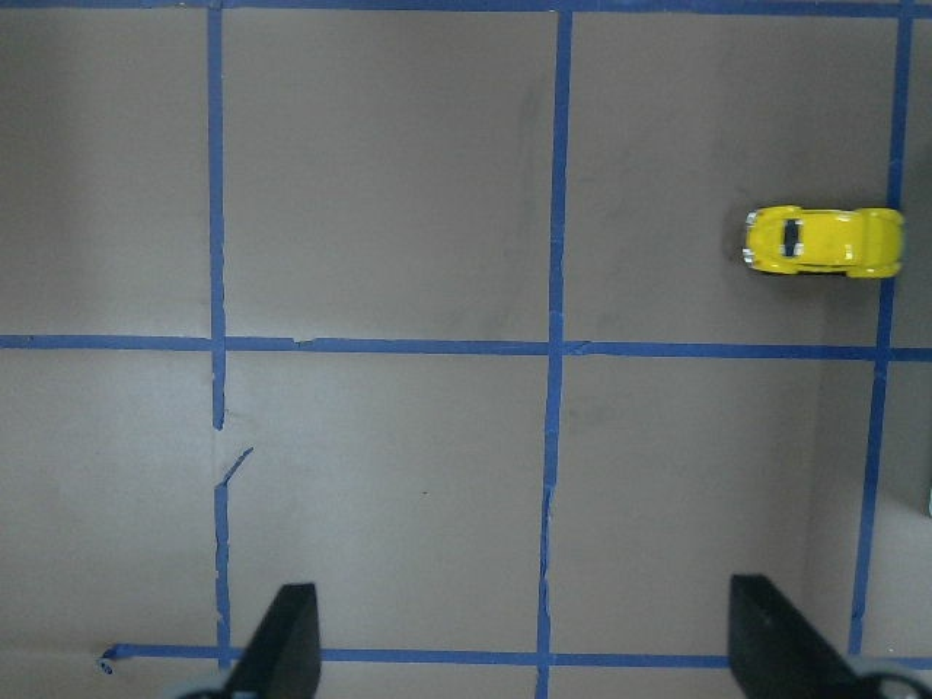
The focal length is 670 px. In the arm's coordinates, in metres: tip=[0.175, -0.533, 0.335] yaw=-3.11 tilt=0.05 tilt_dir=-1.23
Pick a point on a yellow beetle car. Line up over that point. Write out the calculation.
Yellow beetle car: at (788, 239)
Where the gripper would land: (494, 406)
Error right in the image ≈ 0.203 m
Error up in the image ≈ 0.117 m
Image right, in the arm's axes = (cos(yaw), sin(yaw)) = (cos(-3.11), sin(-3.11)) = (-1.000, -0.032)
Image up, in the arm's axes = (-sin(yaw), cos(yaw)) = (0.032, -1.000)
Move = error right × image right + error up × image up = 0.203 × (-1.000, -0.032) + 0.117 × (0.032, -1.000) = (-0.199, -0.123) m
Target = tip + move = (0.175, -0.533) + (-0.199, -0.123) = (-0.024, -0.656) m
Length of the move = √((-0.199)² + (-0.123)²) = 0.234 m
Lined up before moving (within 0.02 m)? 0.234 ≥ 0.02, so no
